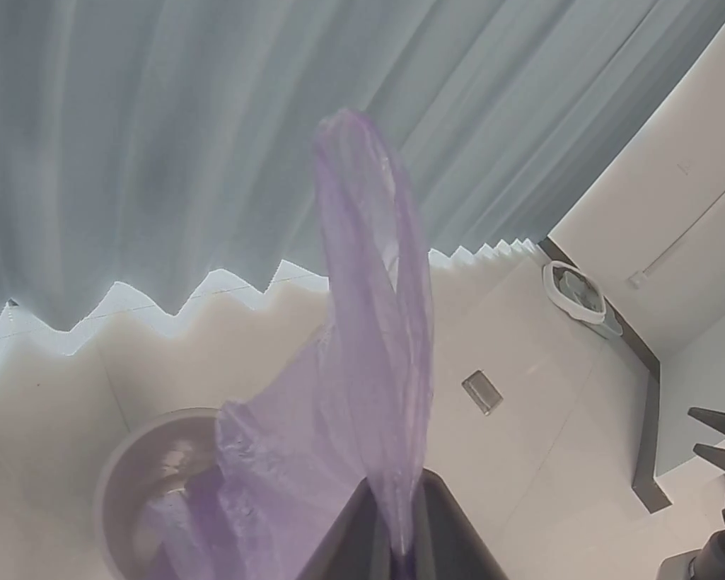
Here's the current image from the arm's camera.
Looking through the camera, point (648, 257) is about 1.689 m away.
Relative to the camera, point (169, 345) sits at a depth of 0.668 m.
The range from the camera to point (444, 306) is 1.195 m.
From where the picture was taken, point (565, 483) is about 0.887 m away.
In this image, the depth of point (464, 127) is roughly 0.794 m.
